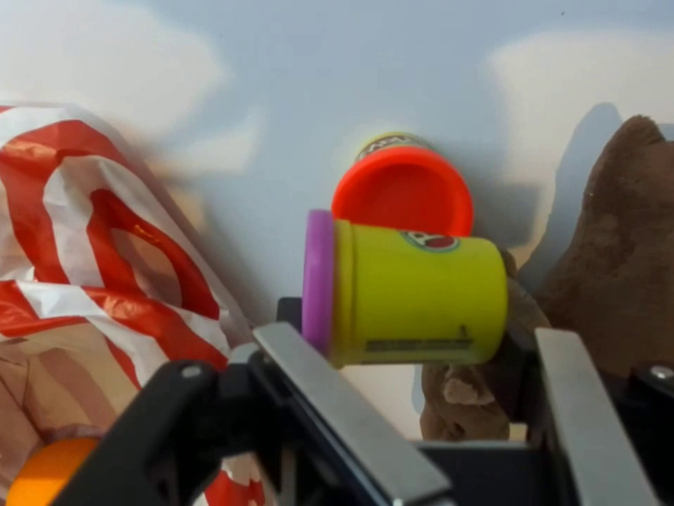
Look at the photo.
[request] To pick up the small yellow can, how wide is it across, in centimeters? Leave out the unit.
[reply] 3.7
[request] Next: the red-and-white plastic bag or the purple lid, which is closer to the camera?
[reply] purple lid
